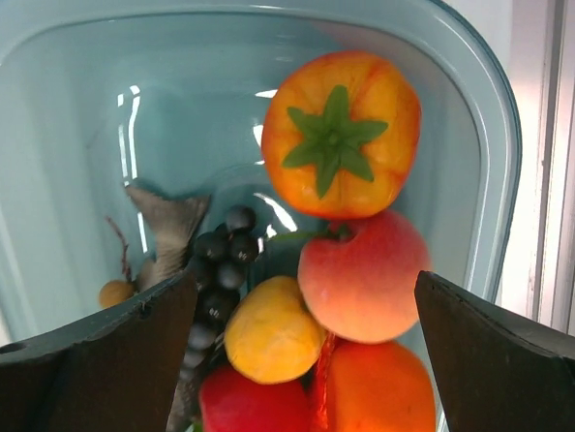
remaining stroke from fingertips to the orange-red tomato at column 348, row 108 (cm) = 5.7
the orange-red tomato at column 348, row 108 lateral side relative to the gripper = right
